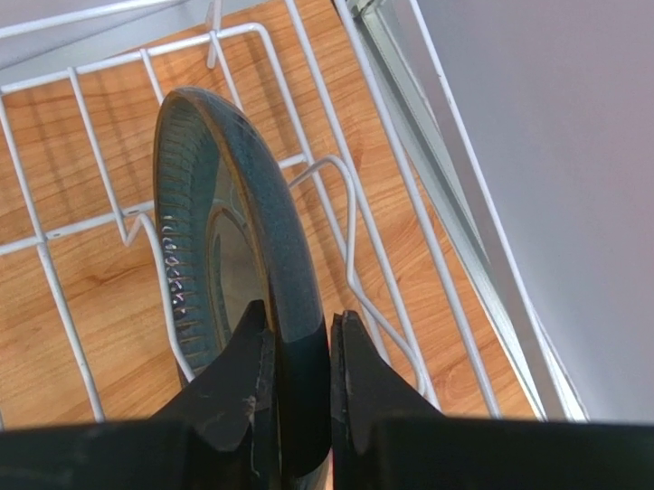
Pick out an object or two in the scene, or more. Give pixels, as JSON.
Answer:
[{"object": "grey-teal plate", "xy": [209, 221]}]

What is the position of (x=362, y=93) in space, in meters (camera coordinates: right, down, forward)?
(0.017, -0.073, 0.281)

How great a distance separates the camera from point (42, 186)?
241mm

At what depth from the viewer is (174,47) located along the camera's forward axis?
0.253 meters

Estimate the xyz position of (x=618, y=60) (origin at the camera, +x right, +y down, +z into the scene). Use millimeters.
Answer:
(105, -67, 213)

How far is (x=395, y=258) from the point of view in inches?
10.81

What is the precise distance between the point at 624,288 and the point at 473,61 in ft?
0.408

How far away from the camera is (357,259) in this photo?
0.270m

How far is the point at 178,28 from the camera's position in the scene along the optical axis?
0.264 meters

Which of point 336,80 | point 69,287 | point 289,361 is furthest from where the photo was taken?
point 336,80

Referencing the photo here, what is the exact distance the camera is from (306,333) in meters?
0.109

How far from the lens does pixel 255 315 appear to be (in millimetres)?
128

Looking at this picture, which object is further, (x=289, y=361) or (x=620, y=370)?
(x=620, y=370)

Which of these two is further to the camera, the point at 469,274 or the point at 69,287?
the point at 469,274

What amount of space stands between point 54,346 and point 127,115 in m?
0.103

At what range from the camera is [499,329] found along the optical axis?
284 mm

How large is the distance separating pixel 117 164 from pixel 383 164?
0.397ft

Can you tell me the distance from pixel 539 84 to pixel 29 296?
0.758ft
